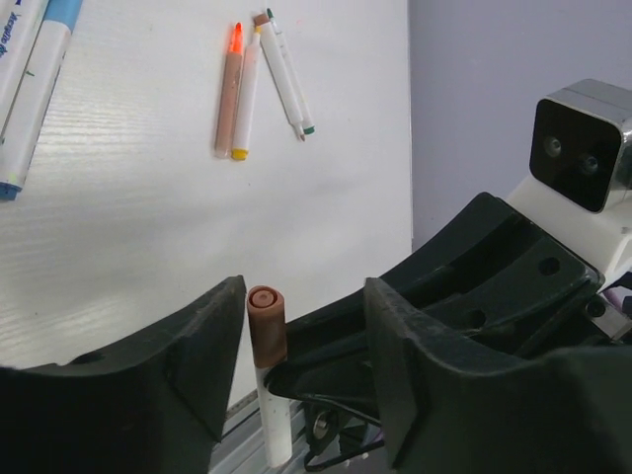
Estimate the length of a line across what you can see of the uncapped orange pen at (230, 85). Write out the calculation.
Real span ≈ 10.6 cm
Edges: (221, 157), (239, 22)
Span in the image = √((239 − 221)² + (157 − 22)²) = 136 px
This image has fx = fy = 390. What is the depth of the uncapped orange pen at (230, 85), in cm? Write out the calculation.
Depth = focal length × real span ÷ span in the image = 390 × 10.6 ÷ 136 = 30.4 cm
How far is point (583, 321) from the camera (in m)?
0.15
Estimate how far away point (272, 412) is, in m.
0.16
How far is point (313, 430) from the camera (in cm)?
41.9
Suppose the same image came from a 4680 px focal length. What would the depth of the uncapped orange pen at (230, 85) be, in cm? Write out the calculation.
Depth = focal length × real span ÷ span in the image = 4680 × 10.6 ÷ 136 = 364.8 cm
